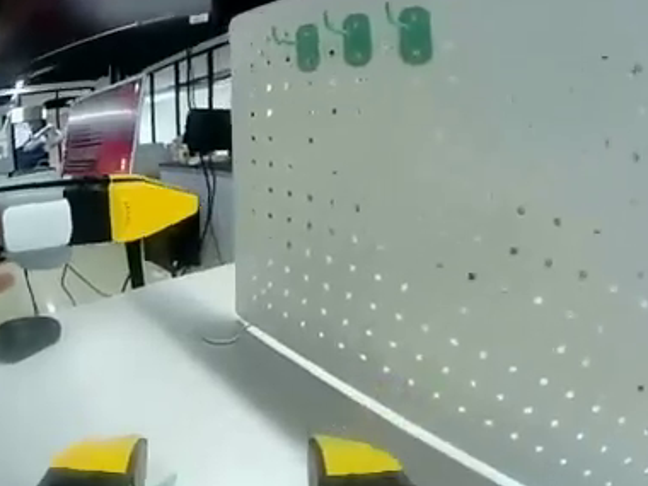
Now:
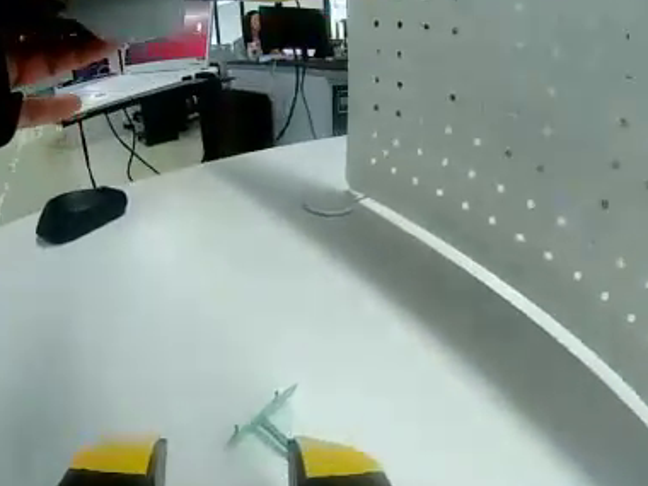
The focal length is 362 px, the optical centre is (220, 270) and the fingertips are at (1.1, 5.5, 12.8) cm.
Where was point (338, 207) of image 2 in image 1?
[228, 336]
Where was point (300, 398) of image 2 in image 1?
[183, 483]
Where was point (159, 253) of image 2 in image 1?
[86, 372]
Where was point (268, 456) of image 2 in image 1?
out of view
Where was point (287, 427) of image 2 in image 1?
out of view
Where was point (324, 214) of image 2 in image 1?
[216, 342]
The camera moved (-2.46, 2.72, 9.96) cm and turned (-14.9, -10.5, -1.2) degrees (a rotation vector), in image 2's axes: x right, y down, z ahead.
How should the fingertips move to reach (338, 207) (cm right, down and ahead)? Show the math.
Match in image 1: (228, 336)
Lens distortion: too large to triangulate
Depth by eye ≈ 33.2 cm
Right of the camera ≈ 11.3 cm
Down from the camera ≈ -6.1 cm
From the fingertips = (right, down, depth) - fingertips = (11.3, -6.1, 33.2) - (1.1, 5.5, 12.8) = (10.2, -11.6, 20.4) cm
Between the fingers? no
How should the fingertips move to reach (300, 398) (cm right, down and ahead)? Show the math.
Match in image 1: (183, 483)
Lens distortion: too large to triangulate
Depth by eye ≈ 17.4 cm
Right of the camera ≈ 4.1 cm
Down from the camera ≈ 6.6 cm
From the fingertips = (right, down, depth) - fingertips = (4.1, 6.6, 17.4) - (1.1, 5.5, 12.8) = (3.0, 1.1, 4.6) cm
Between the fingers? no
